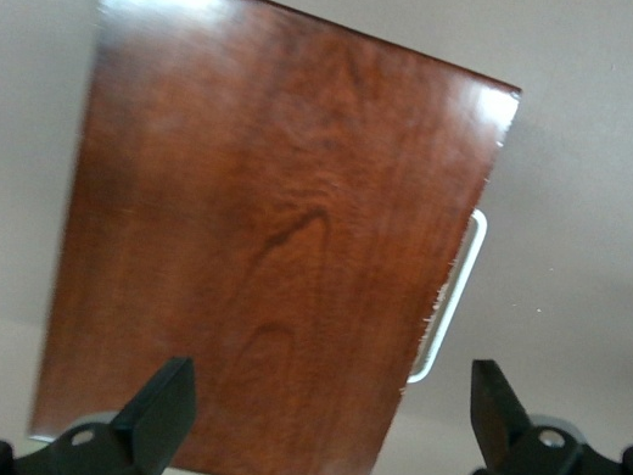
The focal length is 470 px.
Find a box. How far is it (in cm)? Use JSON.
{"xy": [273, 249], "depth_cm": 31.7}
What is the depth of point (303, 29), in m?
0.283
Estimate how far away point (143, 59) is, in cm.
28.2
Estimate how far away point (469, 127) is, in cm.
30.3
